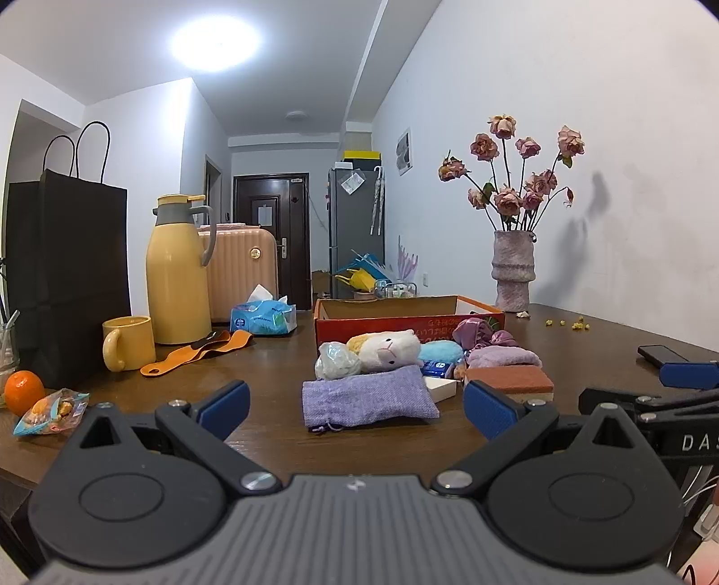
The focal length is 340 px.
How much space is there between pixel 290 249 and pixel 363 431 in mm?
4804

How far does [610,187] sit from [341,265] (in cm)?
282.3

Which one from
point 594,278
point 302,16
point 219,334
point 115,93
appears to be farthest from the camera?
point 115,93

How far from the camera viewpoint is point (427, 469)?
9.81 inches

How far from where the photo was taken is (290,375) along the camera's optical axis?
467mm

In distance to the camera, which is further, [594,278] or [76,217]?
[594,278]

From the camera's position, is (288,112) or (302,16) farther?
(288,112)

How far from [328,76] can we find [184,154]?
159.3cm

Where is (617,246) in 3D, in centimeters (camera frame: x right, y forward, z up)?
(69.8, 70.2, 14.5)

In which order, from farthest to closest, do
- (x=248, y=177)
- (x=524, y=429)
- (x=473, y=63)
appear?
(x=248, y=177), (x=473, y=63), (x=524, y=429)

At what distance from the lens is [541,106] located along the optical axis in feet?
3.00

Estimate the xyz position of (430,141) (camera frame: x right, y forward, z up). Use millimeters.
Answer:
(472, 1999, 1039)

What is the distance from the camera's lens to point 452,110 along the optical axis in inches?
63.74

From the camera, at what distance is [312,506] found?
0.05m

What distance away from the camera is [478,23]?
3.767ft

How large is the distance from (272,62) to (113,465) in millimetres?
3326

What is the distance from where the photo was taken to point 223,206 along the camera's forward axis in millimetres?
4308

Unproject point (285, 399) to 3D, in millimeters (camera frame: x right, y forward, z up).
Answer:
(-89, 392, -120)

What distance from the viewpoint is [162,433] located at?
0.08m

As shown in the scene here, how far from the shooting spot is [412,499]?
0.05 metres

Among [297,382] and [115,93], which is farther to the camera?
[115,93]

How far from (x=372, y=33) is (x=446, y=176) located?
215.1 centimetres

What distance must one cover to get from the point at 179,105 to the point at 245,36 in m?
0.97
